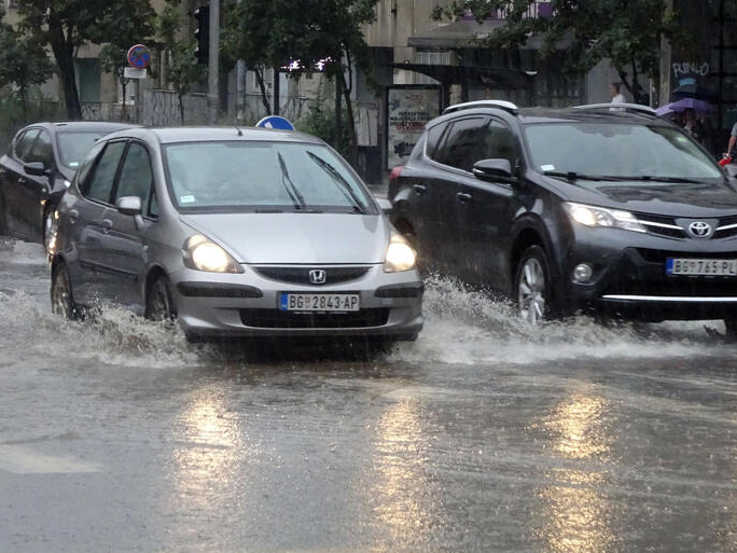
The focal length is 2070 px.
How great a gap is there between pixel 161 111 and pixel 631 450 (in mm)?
52421

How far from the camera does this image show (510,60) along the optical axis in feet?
140

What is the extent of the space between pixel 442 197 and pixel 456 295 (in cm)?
81

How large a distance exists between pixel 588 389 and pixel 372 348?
2.06 metres

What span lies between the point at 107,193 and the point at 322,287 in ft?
8.13

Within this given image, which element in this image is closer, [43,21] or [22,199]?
[22,199]

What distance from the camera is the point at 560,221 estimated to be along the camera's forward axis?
1344cm

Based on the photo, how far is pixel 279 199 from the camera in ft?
42.2

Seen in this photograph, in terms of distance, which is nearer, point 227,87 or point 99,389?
point 99,389

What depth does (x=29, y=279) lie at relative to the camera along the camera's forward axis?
18.5m

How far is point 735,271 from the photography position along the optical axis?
1324 cm

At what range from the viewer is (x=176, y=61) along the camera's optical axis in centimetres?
5613

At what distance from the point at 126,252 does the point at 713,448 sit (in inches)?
196

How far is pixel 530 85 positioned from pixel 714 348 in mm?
27570

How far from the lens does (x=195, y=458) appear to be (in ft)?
28.4

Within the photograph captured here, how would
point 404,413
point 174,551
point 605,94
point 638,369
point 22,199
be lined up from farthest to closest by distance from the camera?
point 605,94, point 22,199, point 638,369, point 404,413, point 174,551

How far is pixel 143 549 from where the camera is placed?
22.2ft

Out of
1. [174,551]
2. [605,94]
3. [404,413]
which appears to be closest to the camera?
[174,551]

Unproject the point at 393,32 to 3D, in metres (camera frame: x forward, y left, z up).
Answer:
(47.07, -0.57, 5.53)

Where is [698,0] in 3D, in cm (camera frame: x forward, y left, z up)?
(3782, -601, 502)

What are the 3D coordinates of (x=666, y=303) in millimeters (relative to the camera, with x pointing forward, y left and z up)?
(13121, -1883, -170)

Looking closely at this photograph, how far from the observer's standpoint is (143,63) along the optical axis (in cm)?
3875

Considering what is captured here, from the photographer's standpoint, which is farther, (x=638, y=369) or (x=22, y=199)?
(x=22, y=199)
